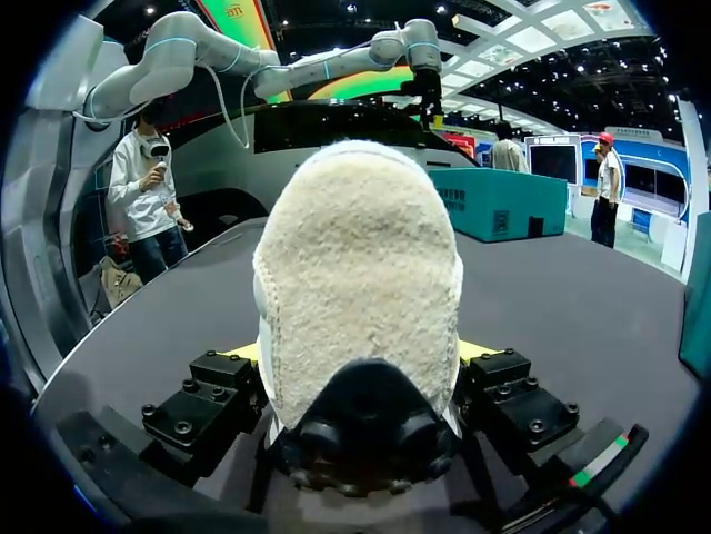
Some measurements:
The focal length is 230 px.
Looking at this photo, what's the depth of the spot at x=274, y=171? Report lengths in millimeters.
2319 millimeters from the camera.
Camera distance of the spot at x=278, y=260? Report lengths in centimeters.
The spot at x=278, y=260 sits about 6.2 centimeters away.
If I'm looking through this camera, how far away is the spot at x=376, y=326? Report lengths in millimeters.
Roughly 58 millimeters.
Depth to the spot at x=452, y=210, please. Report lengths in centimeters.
I'd say 51.1 centimeters.
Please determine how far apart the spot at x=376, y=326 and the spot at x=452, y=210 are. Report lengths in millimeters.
Close to 514 millimeters.
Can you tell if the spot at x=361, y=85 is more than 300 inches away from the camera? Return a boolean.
False
